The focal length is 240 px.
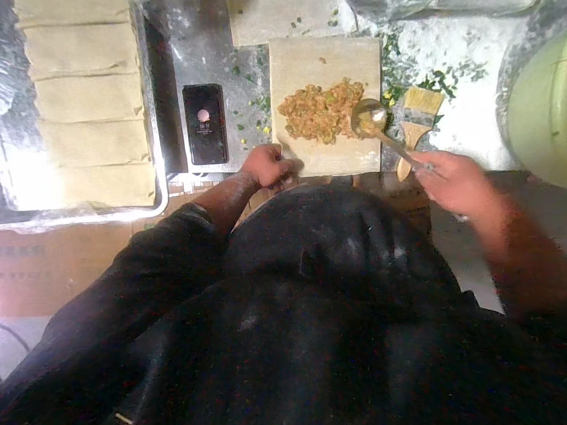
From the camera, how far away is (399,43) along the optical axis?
51.8 cm

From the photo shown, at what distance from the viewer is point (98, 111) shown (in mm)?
505

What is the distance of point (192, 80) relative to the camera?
1.650 feet

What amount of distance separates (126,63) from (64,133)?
0.194 meters

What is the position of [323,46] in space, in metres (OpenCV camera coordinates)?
(0.082, -0.343, 0.500)

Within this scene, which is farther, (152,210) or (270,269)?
(152,210)

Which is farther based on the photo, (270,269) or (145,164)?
(145,164)

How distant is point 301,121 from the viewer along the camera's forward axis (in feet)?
1.677

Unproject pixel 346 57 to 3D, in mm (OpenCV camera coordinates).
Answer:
(132, -324, 505)

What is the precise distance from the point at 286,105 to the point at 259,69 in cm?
9.8

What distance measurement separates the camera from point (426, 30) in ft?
1.692

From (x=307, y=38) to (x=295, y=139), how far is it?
8.37 inches

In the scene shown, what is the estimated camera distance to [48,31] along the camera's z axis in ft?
1.602

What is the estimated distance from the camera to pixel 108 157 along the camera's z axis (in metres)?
0.525

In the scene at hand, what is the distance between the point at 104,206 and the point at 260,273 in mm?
382

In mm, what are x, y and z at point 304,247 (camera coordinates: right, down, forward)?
(34, 56, 393)

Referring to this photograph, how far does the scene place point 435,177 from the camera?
0.394 metres

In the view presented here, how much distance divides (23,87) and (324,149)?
0.638 meters

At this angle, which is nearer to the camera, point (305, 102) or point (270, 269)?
point (270, 269)

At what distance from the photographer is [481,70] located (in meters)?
0.513

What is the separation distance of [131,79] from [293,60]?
335 mm
